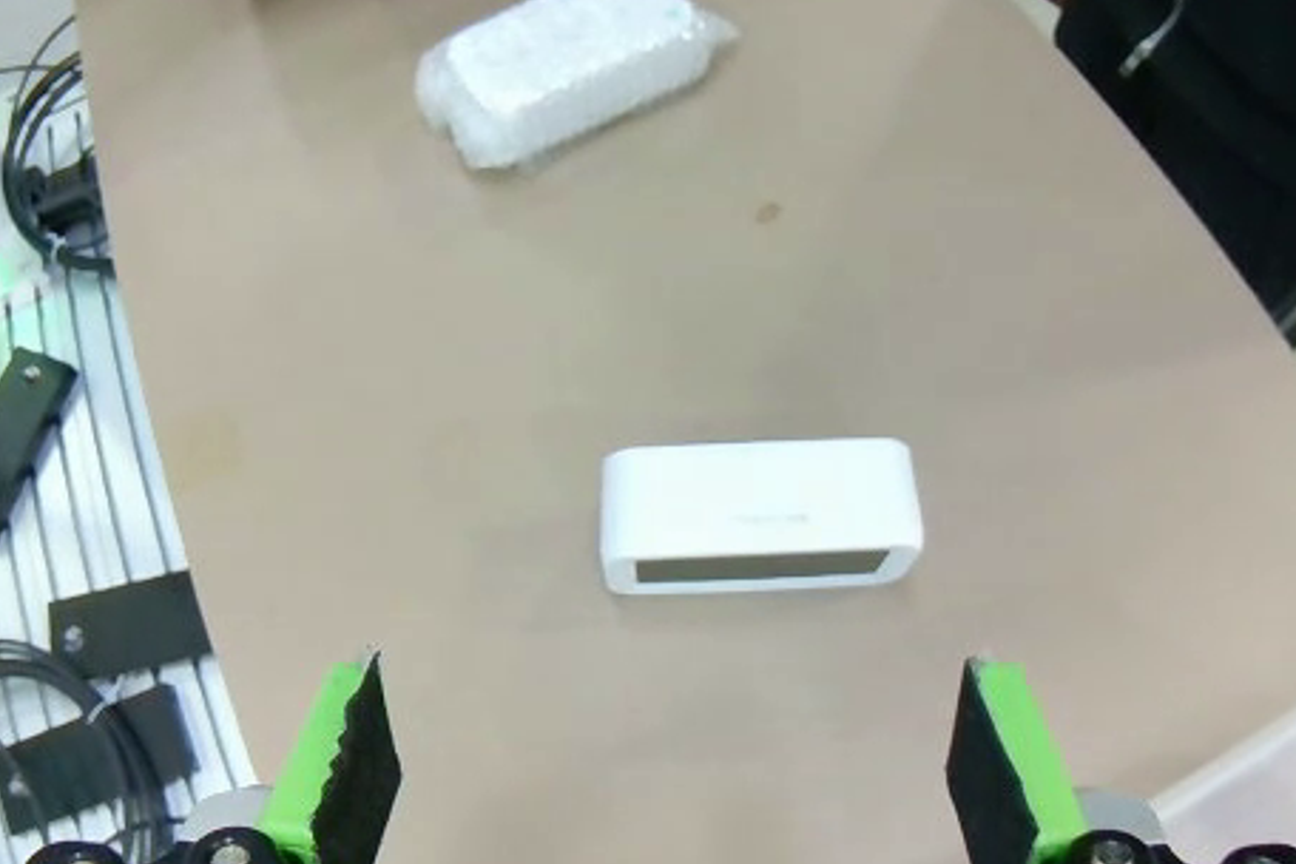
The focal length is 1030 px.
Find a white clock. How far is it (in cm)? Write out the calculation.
Pixel: (760, 515)
Edge pixels: (600, 522), (918, 511)
Size in pixels = √((918 - 600)² + (522 - 511)²) = 318 px
Physical size ≈ 13.2 cm
Distance from the camera = focal length · physical size / size in pixels = 1030 · 13.2 / 318 = 42.8 cm
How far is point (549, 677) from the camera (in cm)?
46.0
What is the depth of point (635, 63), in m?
0.557
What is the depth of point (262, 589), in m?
0.483
